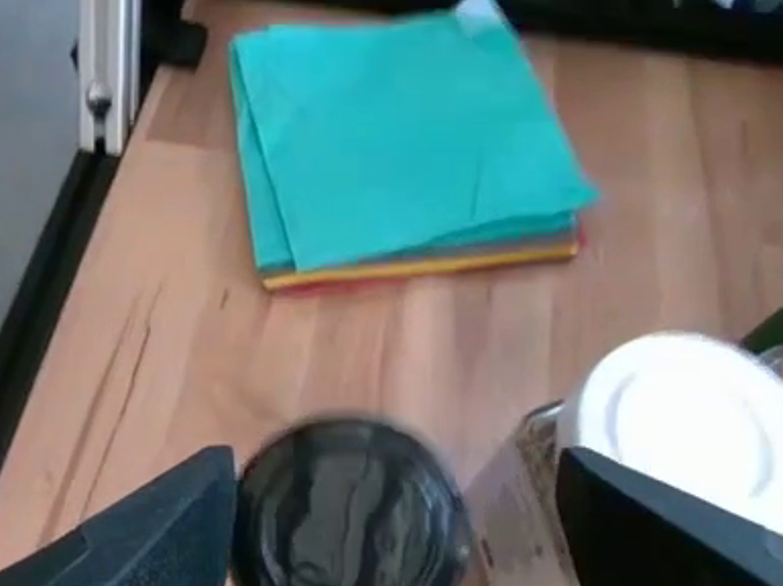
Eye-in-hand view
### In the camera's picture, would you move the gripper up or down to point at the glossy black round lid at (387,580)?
Down.

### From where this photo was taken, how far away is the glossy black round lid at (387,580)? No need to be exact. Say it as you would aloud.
One hundred eight millimetres.

